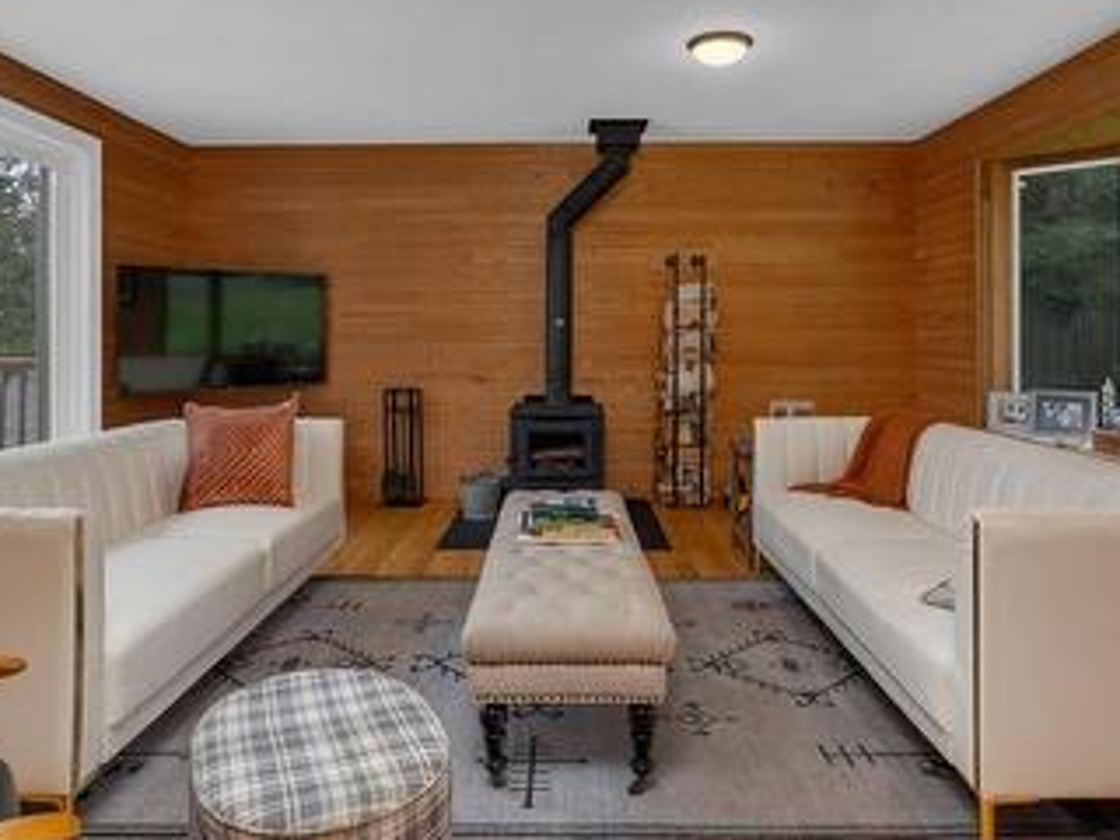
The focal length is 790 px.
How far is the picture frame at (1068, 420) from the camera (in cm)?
404.3
